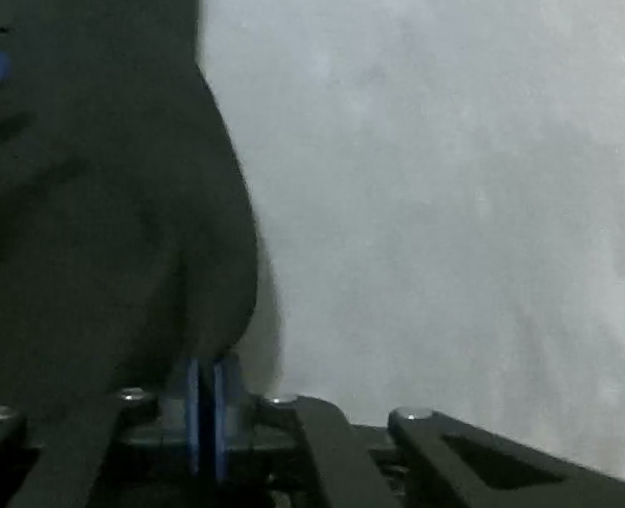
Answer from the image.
Which is closer to where the photo was taken from, point x=538, y=53 or point x=457, y=288?
=> Point x=457, y=288.
Which is closer to where the photo was taken from, point x=406, y=365 or point x=130, y=76?
=> Point x=406, y=365.
For this image, determine the depth of point x=27, y=175.
=> Approx. 23.6 centimeters.
